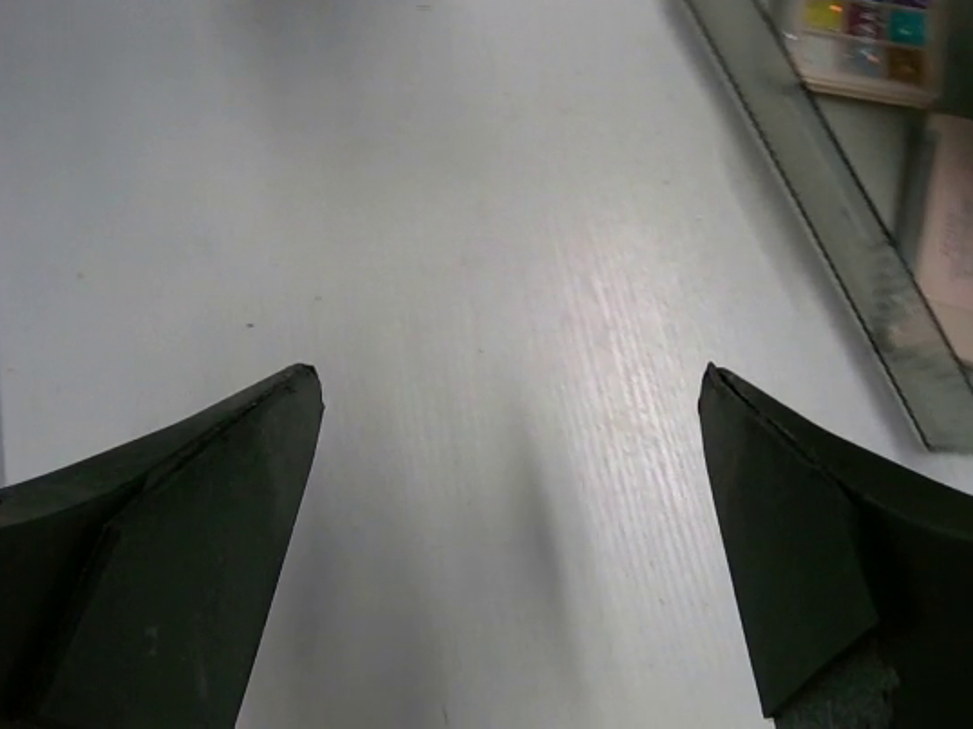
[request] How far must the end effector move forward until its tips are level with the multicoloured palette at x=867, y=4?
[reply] 22.7 cm
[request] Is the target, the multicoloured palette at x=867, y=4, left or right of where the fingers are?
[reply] Right
